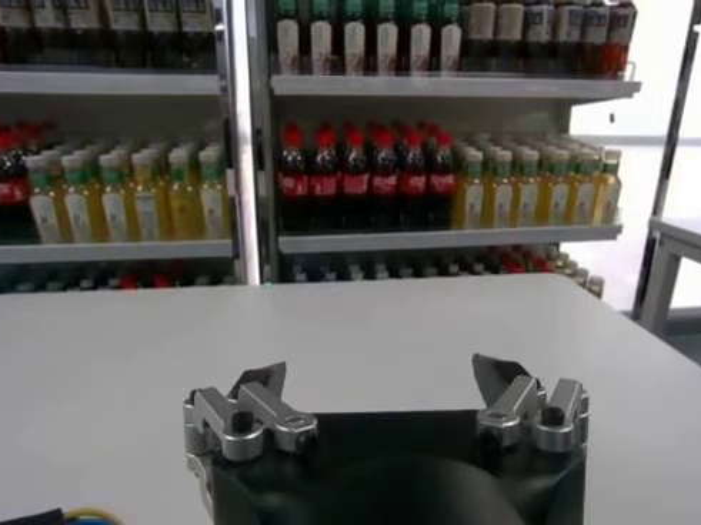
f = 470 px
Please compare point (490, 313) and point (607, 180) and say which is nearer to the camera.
Should be point (490, 313).
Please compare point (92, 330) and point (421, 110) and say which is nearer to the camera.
Should be point (92, 330).
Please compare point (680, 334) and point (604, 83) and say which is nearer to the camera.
Should be point (604, 83).
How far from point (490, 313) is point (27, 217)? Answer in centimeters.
I'd say 105.3 centimeters.
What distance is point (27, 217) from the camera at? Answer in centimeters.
Somewhere near 108.5 centimeters.
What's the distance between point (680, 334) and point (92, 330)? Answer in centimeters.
Estimated: 237.6 centimeters.
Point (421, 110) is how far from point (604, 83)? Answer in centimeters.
I get 50.1 centimeters.
